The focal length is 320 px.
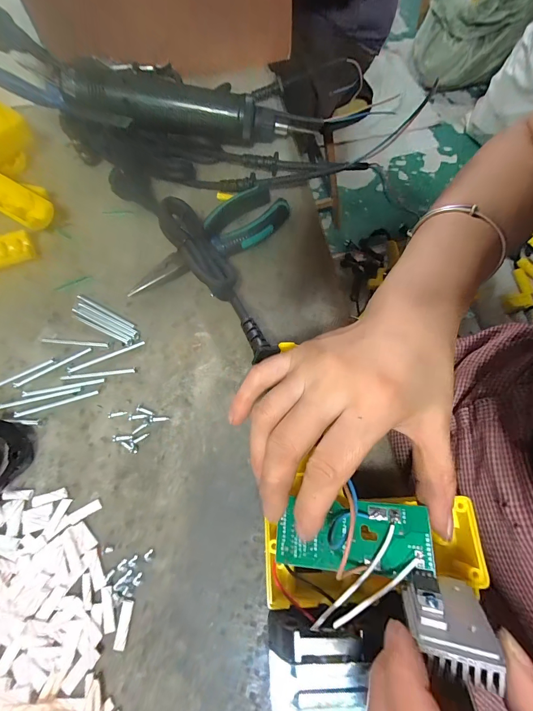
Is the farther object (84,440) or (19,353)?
(19,353)

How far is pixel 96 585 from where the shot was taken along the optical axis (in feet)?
0.65

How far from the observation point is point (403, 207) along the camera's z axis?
137.3cm

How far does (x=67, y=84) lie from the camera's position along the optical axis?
30.3cm

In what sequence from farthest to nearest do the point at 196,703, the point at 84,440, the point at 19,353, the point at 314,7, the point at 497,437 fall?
1. the point at 314,7
2. the point at 497,437
3. the point at 19,353
4. the point at 84,440
5. the point at 196,703

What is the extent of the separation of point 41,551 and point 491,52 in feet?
7.74

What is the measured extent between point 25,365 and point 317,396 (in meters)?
0.24

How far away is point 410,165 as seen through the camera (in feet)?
4.90

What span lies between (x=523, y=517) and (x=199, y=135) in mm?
469

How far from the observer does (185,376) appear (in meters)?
0.25

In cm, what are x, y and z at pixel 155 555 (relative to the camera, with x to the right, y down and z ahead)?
(-7.0, 12.6, 20.4)

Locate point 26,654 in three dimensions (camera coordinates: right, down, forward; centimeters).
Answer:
(-13.8, 17.1, 18.5)

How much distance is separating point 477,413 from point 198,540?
0.30 metres

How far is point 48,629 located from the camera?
0.19 m

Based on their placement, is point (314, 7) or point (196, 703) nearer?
point (196, 703)

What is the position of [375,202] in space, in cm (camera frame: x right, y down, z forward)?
(47.7, -66.4, 140.6)

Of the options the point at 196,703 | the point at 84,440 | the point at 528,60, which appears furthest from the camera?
the point at 528,60

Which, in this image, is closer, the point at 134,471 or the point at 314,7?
the point at 134,471

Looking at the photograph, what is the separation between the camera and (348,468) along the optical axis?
0.480 feet

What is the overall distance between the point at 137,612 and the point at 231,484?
3.50 inches

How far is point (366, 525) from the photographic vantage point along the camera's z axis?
169 millimetres

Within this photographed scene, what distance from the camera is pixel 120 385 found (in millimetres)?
252

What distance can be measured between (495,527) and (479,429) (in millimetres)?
88
